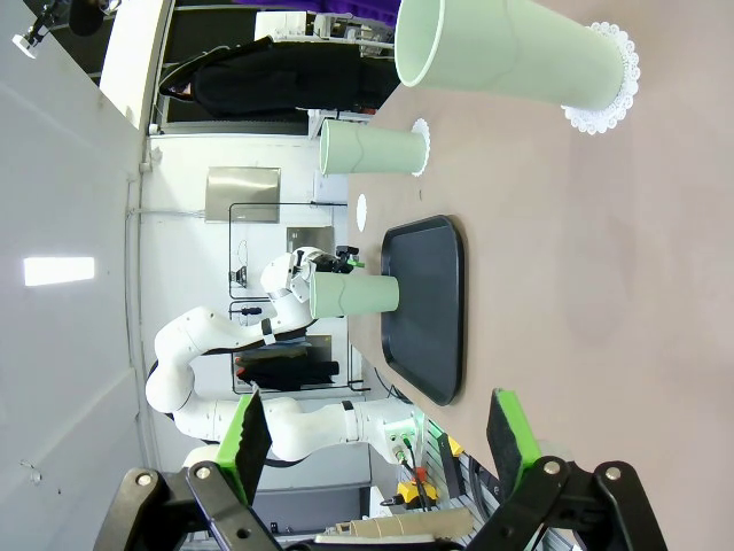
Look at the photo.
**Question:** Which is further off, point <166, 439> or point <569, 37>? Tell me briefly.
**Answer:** The farther one is point <166, 439>.

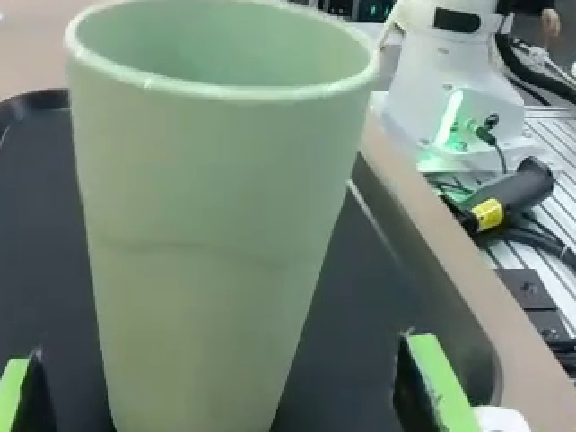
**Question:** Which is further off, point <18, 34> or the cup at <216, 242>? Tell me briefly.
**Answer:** The farther one is point <18, 34>.

